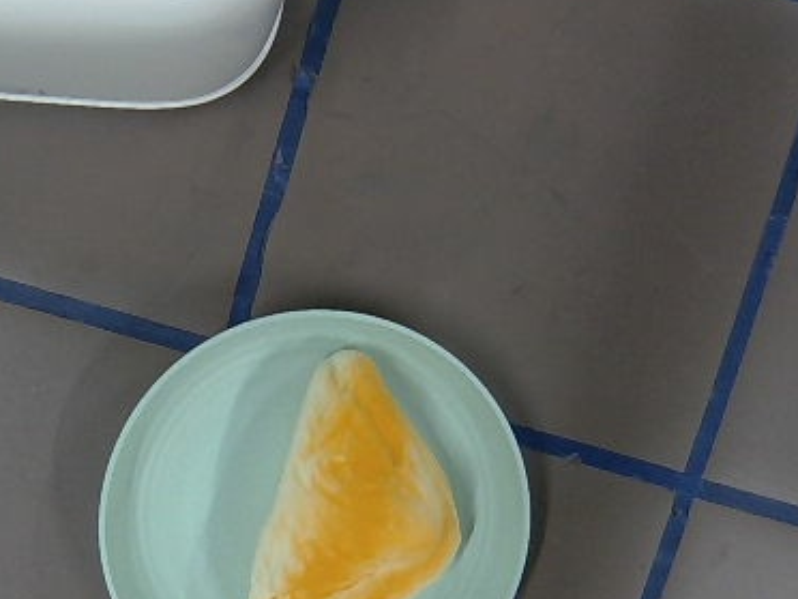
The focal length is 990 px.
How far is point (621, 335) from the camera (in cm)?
48.1
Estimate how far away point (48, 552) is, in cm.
47.2
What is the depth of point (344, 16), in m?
0.454
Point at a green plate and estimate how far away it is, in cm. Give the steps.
Position in the image: (196, 464)
Edge pixels: (99, 520), (528, 520)
Apparent span = 528 - 99 = 429 px
Physical span ≈ 20.2 cm
Distance from the camera = focal length × physical span / apparent span = 990 × 20.2 / 429 = 46.6 cm
